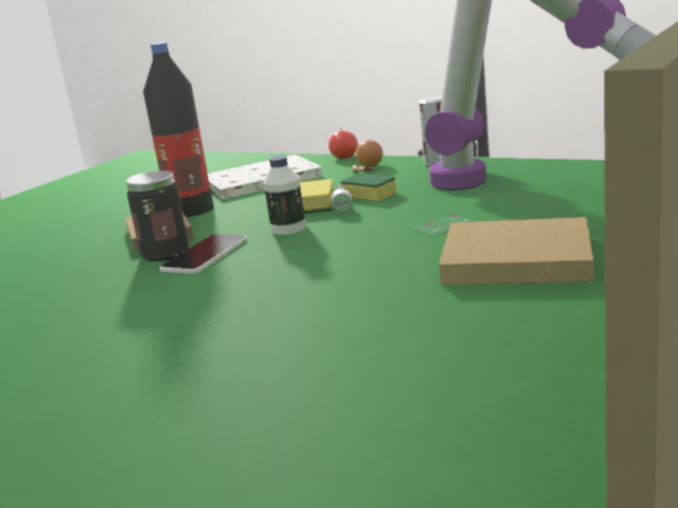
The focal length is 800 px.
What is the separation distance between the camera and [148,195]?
1.209 m

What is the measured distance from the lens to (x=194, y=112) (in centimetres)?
142.9

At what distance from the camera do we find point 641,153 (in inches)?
11.35

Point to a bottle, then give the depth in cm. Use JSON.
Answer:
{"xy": [284, 197], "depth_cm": 128.1}

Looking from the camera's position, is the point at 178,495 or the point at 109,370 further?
the point at 109,370

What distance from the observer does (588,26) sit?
1284 mm

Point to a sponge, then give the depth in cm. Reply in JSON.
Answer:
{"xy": [370, 186], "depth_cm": 140.8}

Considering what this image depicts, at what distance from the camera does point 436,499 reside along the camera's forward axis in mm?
632

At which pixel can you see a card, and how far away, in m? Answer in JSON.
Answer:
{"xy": [440, 224], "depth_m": 1.250}

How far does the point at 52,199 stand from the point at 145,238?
59.2cm

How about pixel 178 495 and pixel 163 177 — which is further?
pixel 163 177

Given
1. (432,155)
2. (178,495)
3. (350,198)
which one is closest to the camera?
(178,495)

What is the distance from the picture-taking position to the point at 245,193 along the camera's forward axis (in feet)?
5.140

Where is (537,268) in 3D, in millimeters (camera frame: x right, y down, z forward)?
(247, 18, 992)

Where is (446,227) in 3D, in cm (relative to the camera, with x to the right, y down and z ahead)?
(16.7, -4.2, 123.7)

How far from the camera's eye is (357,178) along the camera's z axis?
1455mm

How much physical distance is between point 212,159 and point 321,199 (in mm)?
605

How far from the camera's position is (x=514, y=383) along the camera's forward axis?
781 mm

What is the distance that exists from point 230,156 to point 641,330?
166.8 cm

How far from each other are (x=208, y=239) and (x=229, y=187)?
27.3cm
